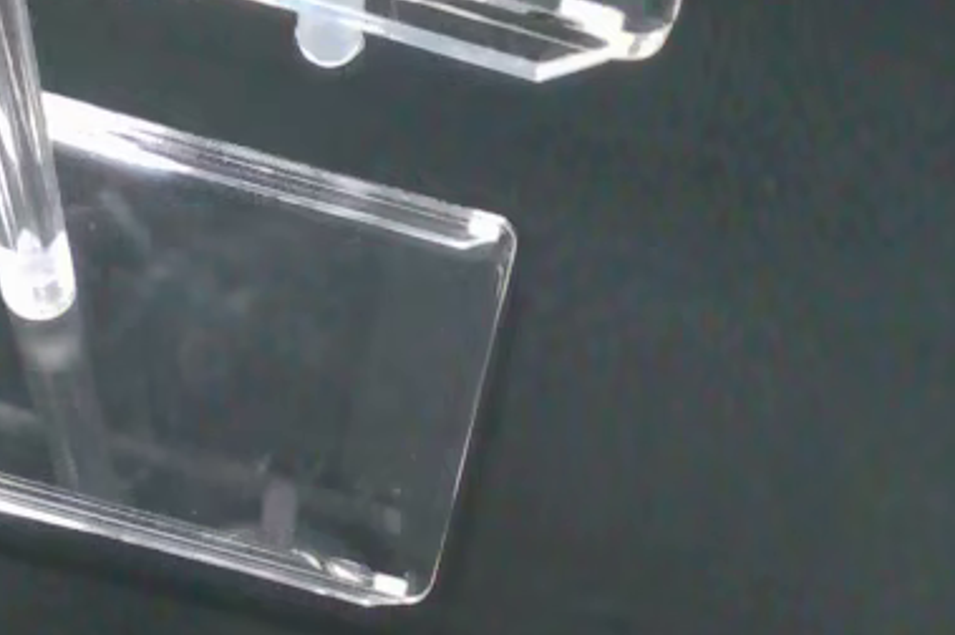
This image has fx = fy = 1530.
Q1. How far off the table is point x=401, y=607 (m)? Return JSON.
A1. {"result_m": 0.000}

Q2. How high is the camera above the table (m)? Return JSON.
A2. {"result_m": 0.309}

